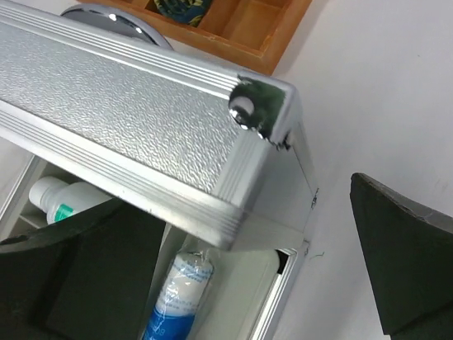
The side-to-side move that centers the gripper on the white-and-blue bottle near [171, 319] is 3 in to the left.
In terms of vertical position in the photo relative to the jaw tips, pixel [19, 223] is further down.
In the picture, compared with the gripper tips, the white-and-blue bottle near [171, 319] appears lower.
